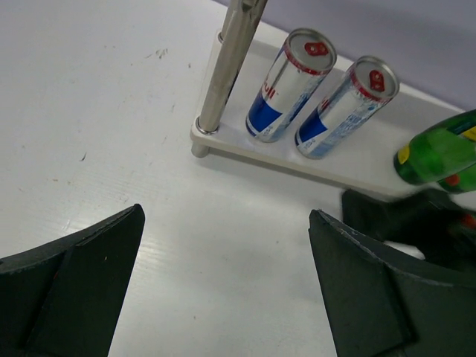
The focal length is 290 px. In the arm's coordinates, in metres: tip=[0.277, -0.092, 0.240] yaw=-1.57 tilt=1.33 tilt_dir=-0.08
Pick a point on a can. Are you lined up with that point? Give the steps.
Can: pixel (306, 57)
Where the gripper would land, going straight down: (175, 271)
Gap right in the picture: about 0.079 m
Gap up in the picture: about 0.166 m
Picture right, in the arm's axes = (cos(yaw), sin(yaw)) = (cos(-1.57), sin(-1.57)) = (0.001, -1.000)
Picture up, in the arm's axes = (-sin(yaw), cos(yaw)) = (1.000, 0.001)
Move = gap right * picture right + gap up * picture up = 0.079 * (0.001, -1.000) + 0.166 * (1.000, 0.001) = (0.166, -0.079) m
Target = tip + move = (0.277, -0.092) + (0.166, -0.079) = (0.443, -0.171) m
Length of the move = sqrt(0.166^2 + (-0.079)^2) = 0.184 m
Lined up (within 0.02 m)? 0.184 >= 0.02, so no
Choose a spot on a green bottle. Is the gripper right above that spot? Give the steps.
Green bottle: pixel (442, 150)
Where the gripper would land, going straight down: (175, 271)
Gap right in the picture: about 0.292 m
Gap up in the picture: about 0.137 m
Picture right, in the arm's axes = (cos(yaw), sin(yaw)) = (cos(-1.57), sin(-1.57)) = (0.001, -1.000)
Picture up, in the arm's axes = (-sin(yaw), cos(yaw)) = (1.000, 0.001)
Move = gap right * picture right + gap up * picture up = 0.292 * (0.001, -1.000) + 0.137 * (1.000, 0.001) = (0.137, -0.292) m
Target = tip + move = (0.277, -0.092) + (0.137, -0.292) = (0.414, -0.384) m
Length of the move = sqrt(0.137^2 + (-0.292)^2) = 0.323 m
Lined up (within 0.02 m)? 0.323 >= 0.02, so no
